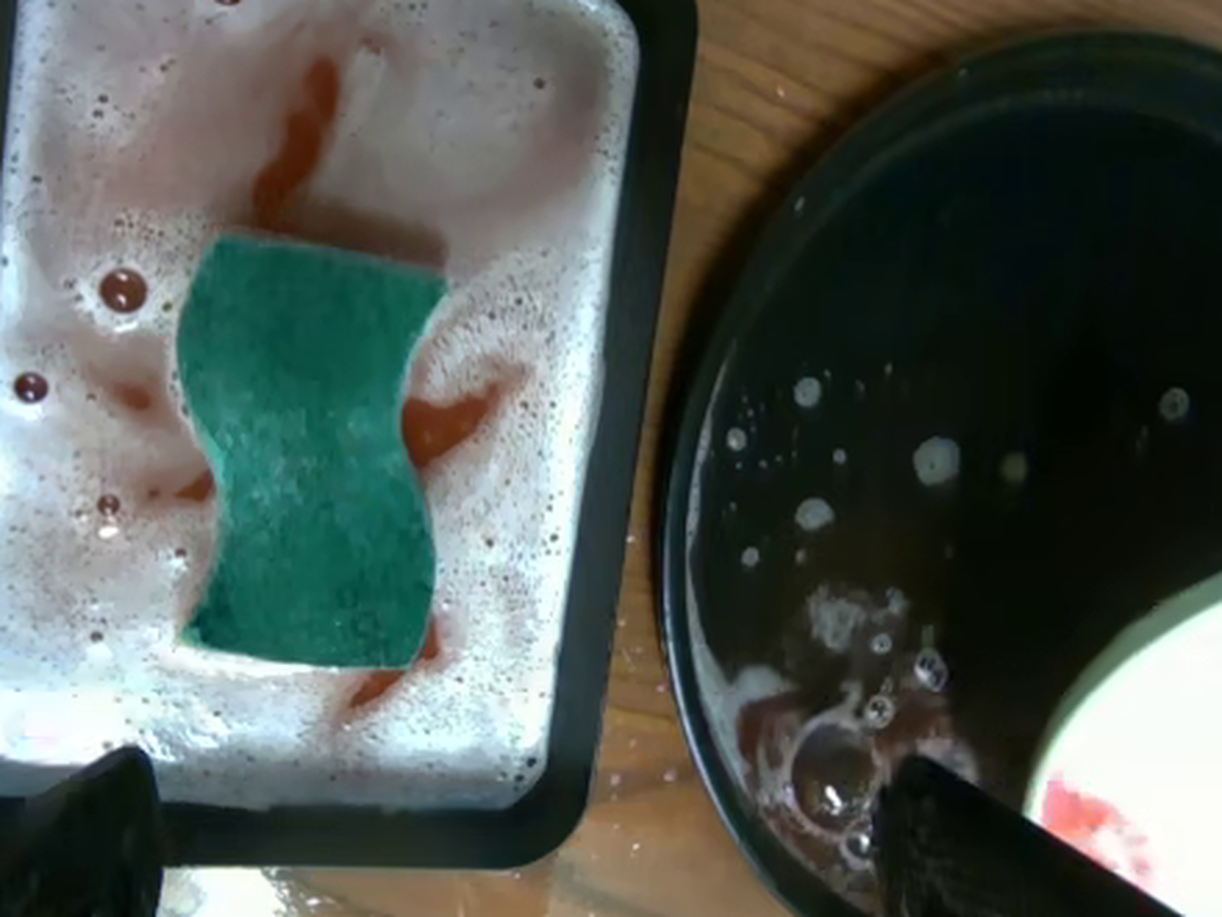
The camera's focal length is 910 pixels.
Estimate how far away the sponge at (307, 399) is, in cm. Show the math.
Actual size ≈ 11.4 cm
Edge pixels: (297, 661), (313, 245)
Size in pixels = √((313 − 297)² + (661 − 245)²) = 416 px
Depth = focal length × actual size / size in pixels = 910 × 11.4 / 416 = 24.9 cm
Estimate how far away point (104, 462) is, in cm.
25.2
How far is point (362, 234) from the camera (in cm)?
26.5
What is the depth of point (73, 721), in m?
0.258
